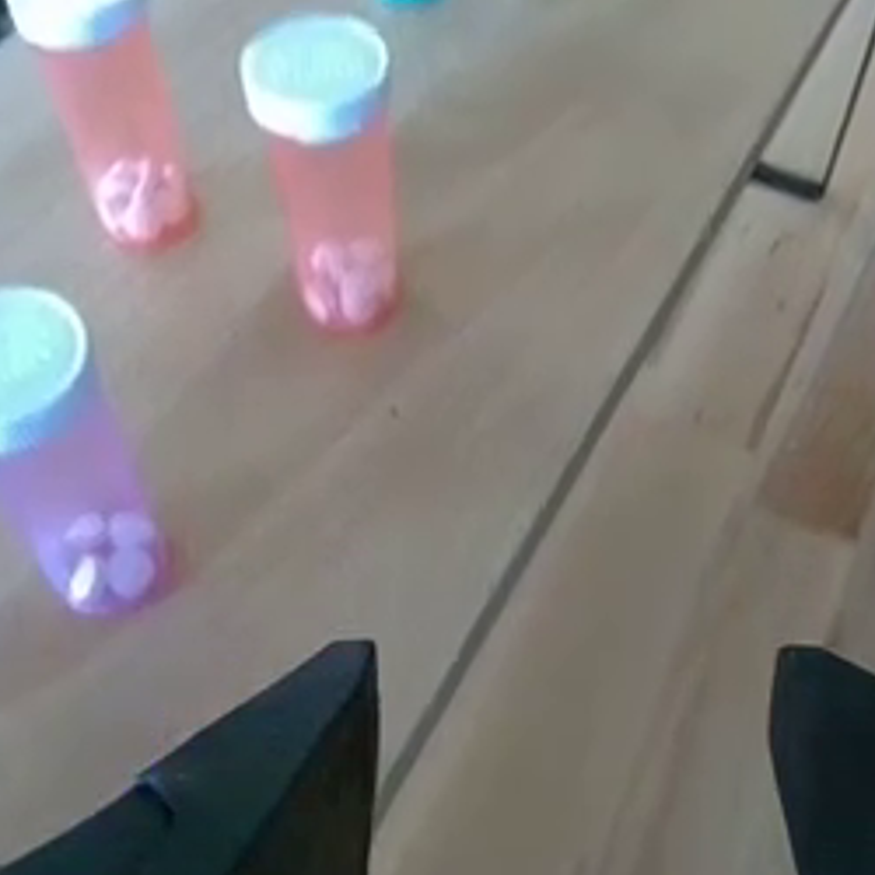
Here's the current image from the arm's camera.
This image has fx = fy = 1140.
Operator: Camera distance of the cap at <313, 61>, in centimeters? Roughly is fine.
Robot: 20 centimeters
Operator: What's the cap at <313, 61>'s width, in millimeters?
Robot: 25 millimeters
